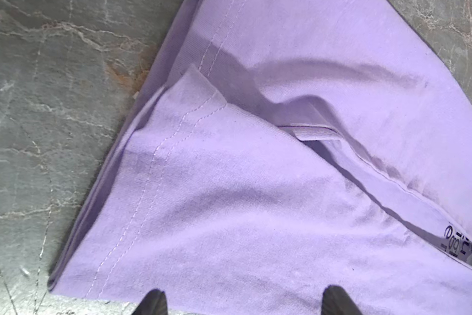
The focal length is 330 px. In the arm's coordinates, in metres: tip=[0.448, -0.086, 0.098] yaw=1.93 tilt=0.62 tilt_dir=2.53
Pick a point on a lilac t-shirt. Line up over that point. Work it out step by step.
Lilac t-shirt: pixel (284, 201)
Where the gripper would land: (162, 217)
Offset right in the image ≈ 0.070 m
Offset up in the image ≈ -0.004 m
Image right, in the arm's axes = (cos(yaw), sin(yaw)) = (cos(1.93), sin(1.93)) = (-0.352, 0.936)
Image up, in the arm's axes = (-sin(yaw), cos(yaw)) = (-0.936, -0.352)
Move = offset right × image right + offset up × image up = 0.070 × (-0.352, 0.936) + (-0.004) × (-0.936, -0.352) = (-0.021, 0.067) m
New position = tip + move = (0.448, -0.086) + (-0.021, 0.067) = (0.427, -0.019) m
Distance to move = √((-0.021)² + 0.067²) = 0.070 m
Already lined up (within 0.02 m)? 0.070 ≥ 0.02, so no
